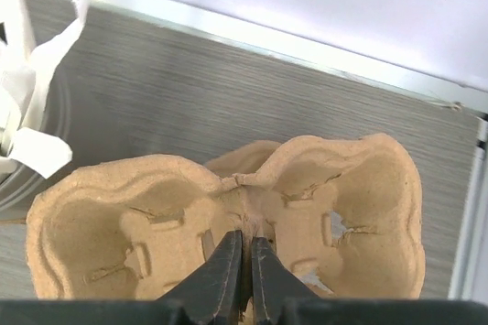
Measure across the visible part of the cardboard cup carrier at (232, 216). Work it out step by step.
Real span ≈ 18.3 cm
Edge pixels: (26, 218), (420, 215)
Apparent span = √((420 - 26)² + (218 - 215)²) = 394 px
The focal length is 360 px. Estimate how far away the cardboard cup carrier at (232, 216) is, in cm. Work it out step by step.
Depth = focal length × real span / apparent span = 360 × 18.3 / 394 = 16.7 cm
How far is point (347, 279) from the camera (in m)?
0.196
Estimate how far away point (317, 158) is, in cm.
16.3
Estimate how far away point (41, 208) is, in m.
0.157
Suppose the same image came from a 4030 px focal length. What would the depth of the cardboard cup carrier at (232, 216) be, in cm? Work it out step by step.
Depth = focal length × real span / apparent span = 4030 × 18.3 / 394 = 187.2 cm
